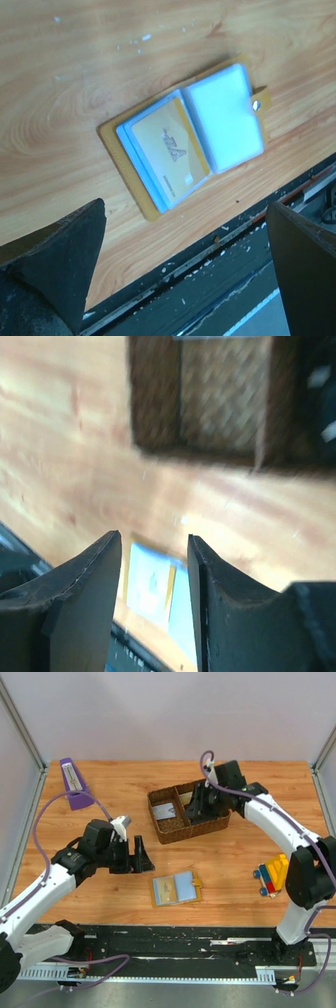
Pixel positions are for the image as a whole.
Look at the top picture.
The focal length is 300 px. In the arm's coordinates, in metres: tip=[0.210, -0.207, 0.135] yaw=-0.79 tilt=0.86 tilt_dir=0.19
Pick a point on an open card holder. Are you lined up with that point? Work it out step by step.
Open card holder: pixel (229, 112)
Where the gripper would land if lowered vertically: (102, 163)
Offset right in the picture ≈ 0.115 m
Offset up in the picture ≈ 0.042 m
Picture right, in the arm's axes = (cos(yaw), sin(yaw)) = (cos(-0.79), sin(-0.79)) = (0.704, -0.710)
Picture up, in the arm's axes = (-sin(yaw), cos(yaw)) = (0.710, 0.704)
Move = offset right × picture right + offset up × picture up = 0.115 × (0.704, -0.710) + 0.042 × (0.710, 0.704) = (0.111, -0.052) m
Target = tip + move = (0.210, -0.207) + (0.111, -0.052) = (0.321, -0.259) m
Distance to move = √(0.111² + (-0.052)²) = 0.123 m
Lined up (within 0.02 m)? 0.123 ≥ 0.02, so no
